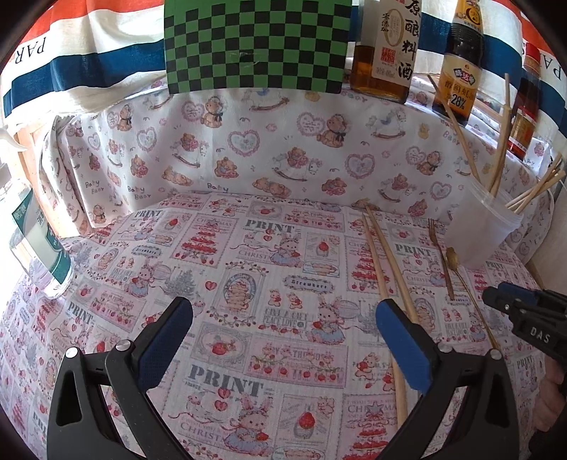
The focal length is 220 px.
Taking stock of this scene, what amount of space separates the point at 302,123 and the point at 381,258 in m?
0.17

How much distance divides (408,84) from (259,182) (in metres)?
0.22

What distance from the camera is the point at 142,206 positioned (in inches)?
11.35

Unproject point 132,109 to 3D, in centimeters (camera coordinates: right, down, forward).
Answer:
(-19.1, -16.2, 19.2)

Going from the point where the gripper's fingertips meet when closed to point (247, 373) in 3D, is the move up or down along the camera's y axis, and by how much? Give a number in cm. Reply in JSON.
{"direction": "down", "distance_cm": 6.2}

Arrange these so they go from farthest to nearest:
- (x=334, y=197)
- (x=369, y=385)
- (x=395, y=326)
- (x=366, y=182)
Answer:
(x=334, y=197)
(x=366, y=182)
(x=369, y=385)
(x=395, y=326)

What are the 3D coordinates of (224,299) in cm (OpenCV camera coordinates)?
(-4.9, 5.3, 17.4)

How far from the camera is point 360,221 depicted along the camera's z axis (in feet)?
0.84

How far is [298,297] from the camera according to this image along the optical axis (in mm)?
180

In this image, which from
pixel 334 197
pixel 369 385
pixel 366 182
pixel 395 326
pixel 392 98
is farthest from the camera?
pixel 334 197

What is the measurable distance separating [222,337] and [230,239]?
10.5cm

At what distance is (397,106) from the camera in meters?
0.18

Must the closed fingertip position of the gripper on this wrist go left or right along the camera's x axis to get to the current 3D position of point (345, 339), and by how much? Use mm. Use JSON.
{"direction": "right", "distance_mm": 50}

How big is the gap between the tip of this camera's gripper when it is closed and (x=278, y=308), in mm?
48

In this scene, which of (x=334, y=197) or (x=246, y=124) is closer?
(x=246, y=124)

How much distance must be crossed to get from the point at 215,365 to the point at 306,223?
0.580 ft

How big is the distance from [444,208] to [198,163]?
34.8 cm

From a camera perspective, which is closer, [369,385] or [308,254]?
[369,385]

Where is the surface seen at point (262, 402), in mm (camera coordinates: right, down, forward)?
(-13, 113, 116)

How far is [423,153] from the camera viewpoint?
0.21 m

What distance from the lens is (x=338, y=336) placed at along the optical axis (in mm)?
155

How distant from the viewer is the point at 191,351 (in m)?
0.14

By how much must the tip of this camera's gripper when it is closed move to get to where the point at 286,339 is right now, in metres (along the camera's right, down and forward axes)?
(0.003, 0.044, 0.022)

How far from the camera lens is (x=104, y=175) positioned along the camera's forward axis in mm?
270

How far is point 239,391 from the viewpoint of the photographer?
0.395 ft

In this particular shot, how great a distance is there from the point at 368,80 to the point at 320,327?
0.25m

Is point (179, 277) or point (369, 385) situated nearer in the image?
point (369, 385)
